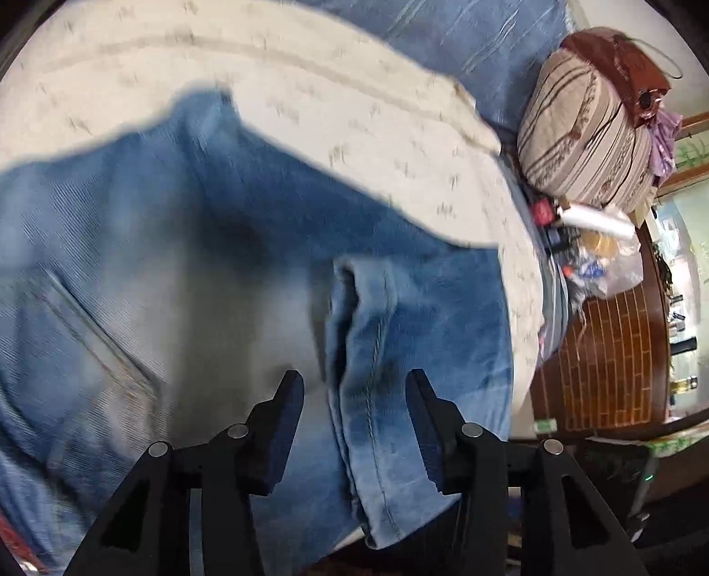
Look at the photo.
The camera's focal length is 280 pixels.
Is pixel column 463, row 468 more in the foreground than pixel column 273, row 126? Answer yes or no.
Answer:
Yes.
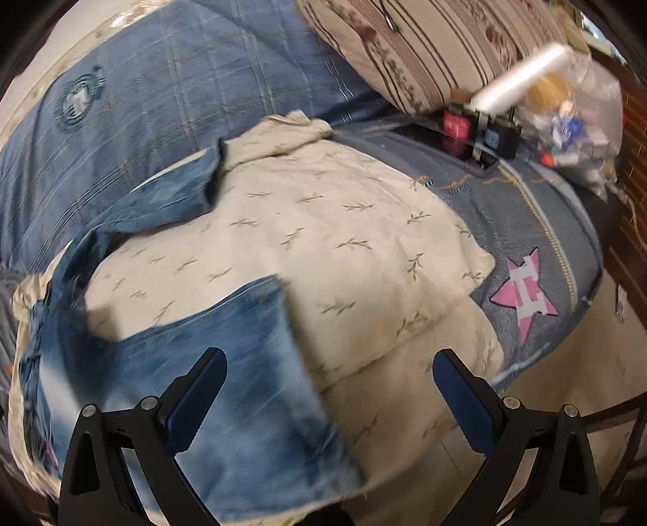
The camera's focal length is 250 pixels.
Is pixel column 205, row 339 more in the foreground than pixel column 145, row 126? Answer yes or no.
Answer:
Yes.
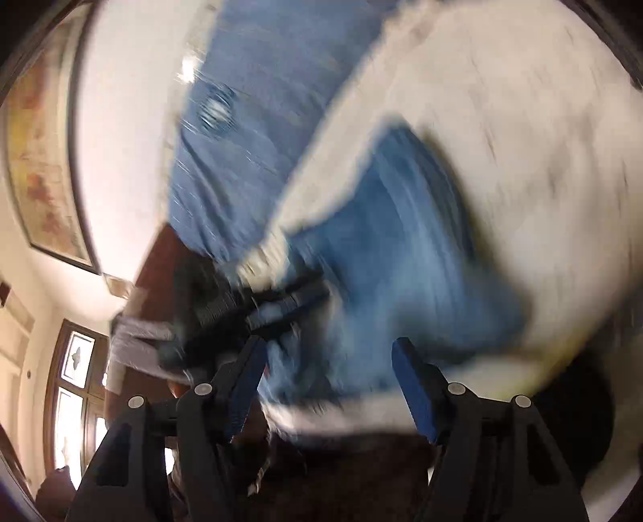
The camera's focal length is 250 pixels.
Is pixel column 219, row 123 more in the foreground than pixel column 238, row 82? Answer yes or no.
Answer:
No.
